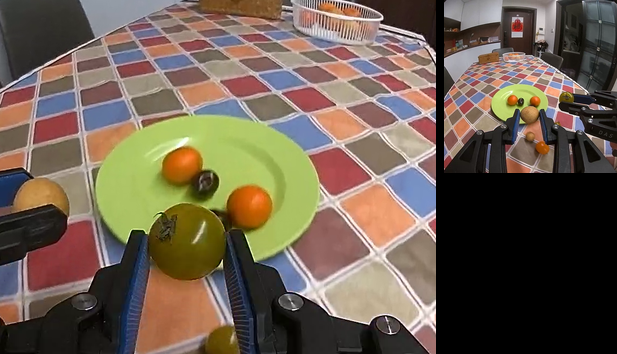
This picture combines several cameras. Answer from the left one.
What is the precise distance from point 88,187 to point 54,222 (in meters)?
0.218

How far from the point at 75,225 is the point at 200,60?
43.8 centimetres

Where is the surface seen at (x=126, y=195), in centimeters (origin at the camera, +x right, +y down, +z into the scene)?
(-8.7, 1.9, 31.1)

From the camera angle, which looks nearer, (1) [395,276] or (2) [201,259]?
(2) [201,259]

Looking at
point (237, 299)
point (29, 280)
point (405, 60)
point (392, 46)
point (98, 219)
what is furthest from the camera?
point (392, 46)

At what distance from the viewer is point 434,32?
1.828 m

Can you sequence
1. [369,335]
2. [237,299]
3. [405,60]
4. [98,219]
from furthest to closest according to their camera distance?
[405,60]
[98,219]
[237,299]
[369,335]

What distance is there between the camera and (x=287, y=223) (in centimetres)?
28.4

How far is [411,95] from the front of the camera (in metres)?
0.535

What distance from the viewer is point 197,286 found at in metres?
0.253

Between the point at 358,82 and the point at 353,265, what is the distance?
40.5cm

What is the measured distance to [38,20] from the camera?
0.956 meters

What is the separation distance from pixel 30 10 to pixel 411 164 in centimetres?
119.8

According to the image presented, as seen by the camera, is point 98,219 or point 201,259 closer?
point 201,259

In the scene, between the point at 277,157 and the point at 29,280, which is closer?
the point at 29,280

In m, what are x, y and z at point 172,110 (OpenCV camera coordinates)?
(-0.063, -0.093, 0.459)

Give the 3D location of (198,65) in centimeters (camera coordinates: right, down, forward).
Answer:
(-3.5, -20.8, 59.6)

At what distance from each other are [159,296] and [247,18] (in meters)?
0.862

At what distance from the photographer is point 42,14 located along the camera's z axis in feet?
3.157

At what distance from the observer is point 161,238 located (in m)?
0.111

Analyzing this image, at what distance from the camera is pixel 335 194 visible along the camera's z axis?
33.6cm

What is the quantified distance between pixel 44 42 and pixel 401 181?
114.7cm

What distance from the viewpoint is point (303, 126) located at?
43.7cm
